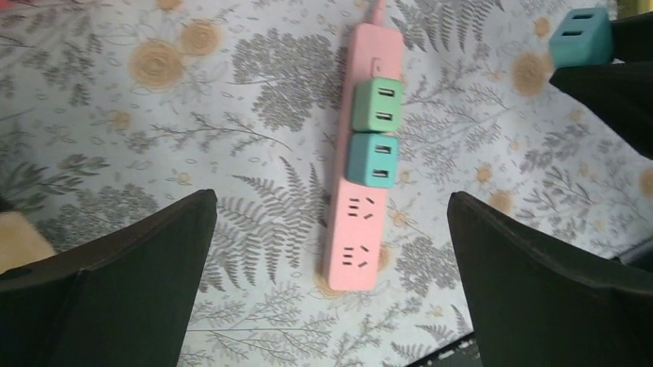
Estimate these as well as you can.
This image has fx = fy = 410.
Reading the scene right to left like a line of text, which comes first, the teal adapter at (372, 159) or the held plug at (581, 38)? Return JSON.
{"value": "the held plug"}
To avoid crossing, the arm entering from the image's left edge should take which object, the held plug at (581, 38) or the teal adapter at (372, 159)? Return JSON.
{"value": "the teal adapter"}
